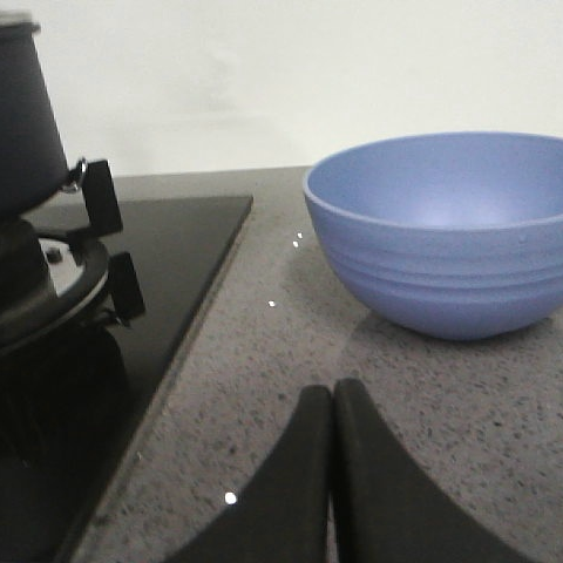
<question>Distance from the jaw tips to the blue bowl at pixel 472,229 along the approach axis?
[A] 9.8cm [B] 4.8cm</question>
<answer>A</answer>
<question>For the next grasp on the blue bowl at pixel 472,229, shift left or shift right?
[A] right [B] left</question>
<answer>A</answer>
